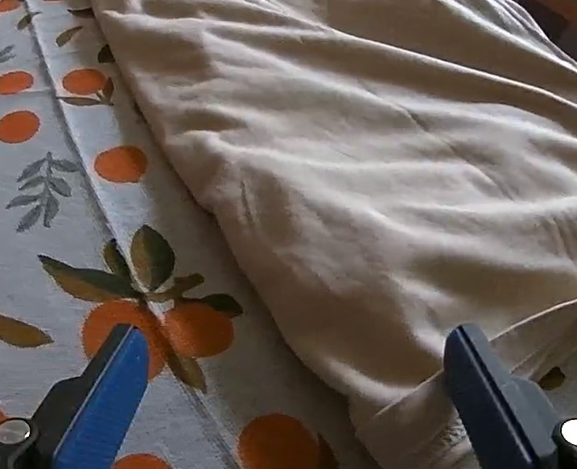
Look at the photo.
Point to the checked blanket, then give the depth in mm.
There isn't a checked blanket in this view.
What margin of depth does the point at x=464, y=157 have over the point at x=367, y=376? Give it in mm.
59 millimetres
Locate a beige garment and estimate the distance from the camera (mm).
x=373, y=136, 182 millimetres
